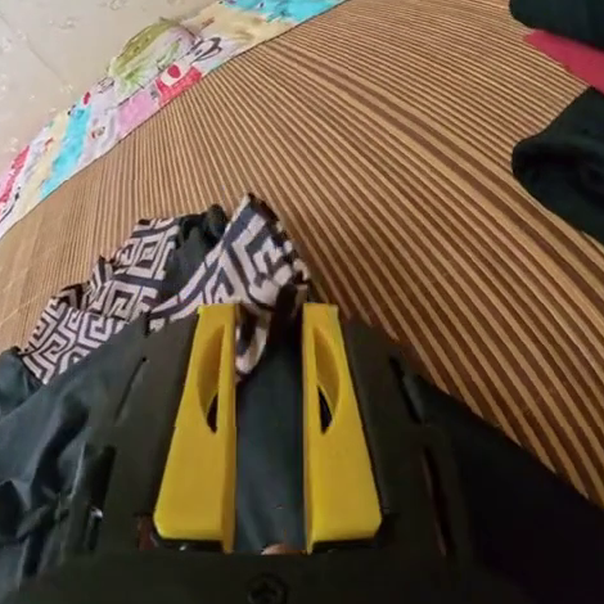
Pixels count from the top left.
Need the farther of the spot at (470, 242) and the spot at (387, 43) from the camera.
Answer:
The spot at (387, 43) lies farther out.
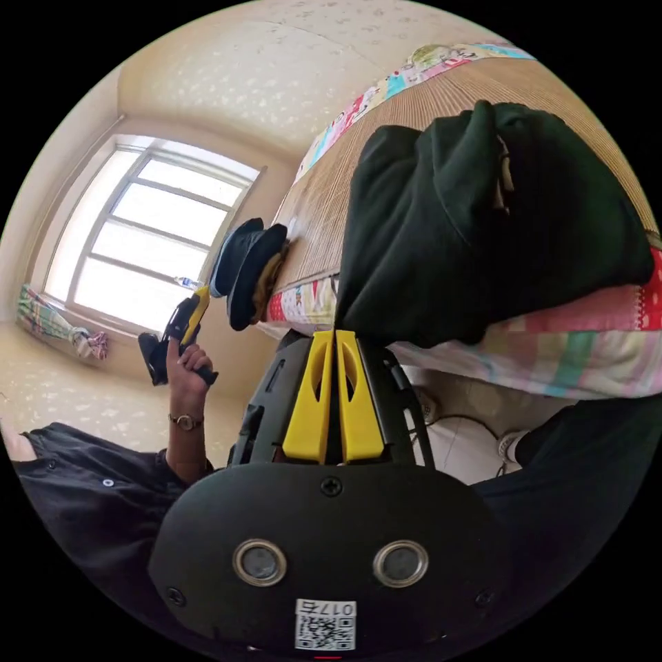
Need the farther of the spot at (243, 185) and the spot at (175, 256) from the camera.
Answer:
The spot at (243, 185) lies farther out.
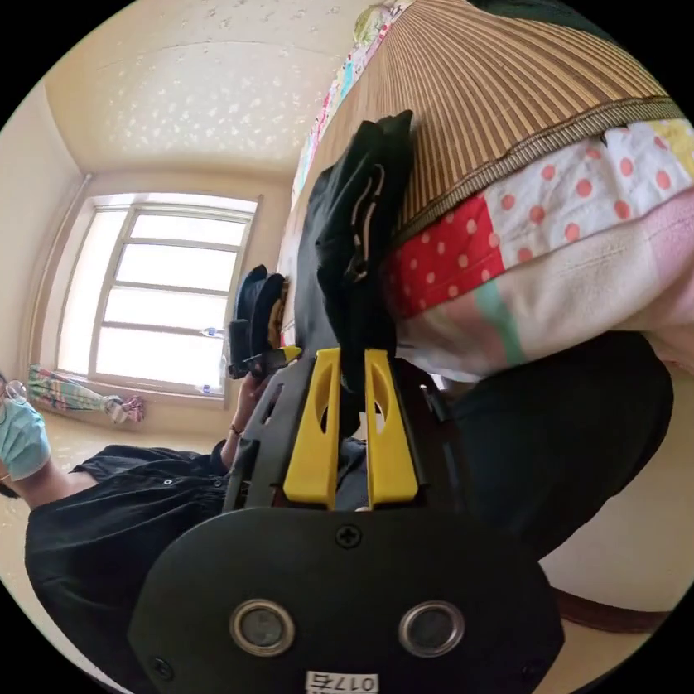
Need the farther of the spot at (518, 272) and the spot at (161, 210) from the camera.
Answer:
The spot at (161, 210) lies farther out.
